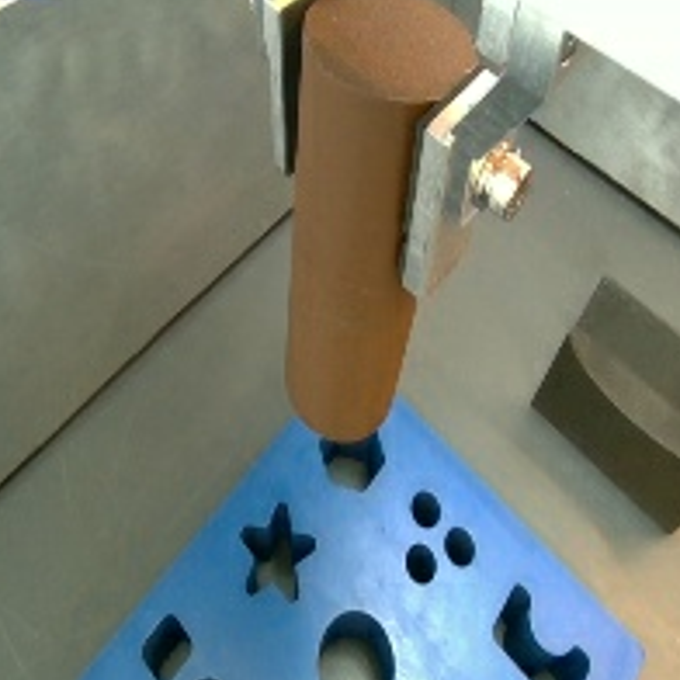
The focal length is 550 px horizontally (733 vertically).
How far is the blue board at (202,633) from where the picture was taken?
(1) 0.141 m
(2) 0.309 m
(2) 0.309 m
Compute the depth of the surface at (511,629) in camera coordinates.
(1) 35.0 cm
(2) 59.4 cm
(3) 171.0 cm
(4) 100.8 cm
(1) 35.0 cm
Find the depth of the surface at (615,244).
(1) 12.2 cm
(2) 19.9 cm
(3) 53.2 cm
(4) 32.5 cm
(3) 53.2 cm
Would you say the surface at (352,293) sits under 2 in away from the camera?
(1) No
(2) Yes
(1) No
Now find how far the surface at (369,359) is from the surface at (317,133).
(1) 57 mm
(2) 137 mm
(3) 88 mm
(1) 57 mm
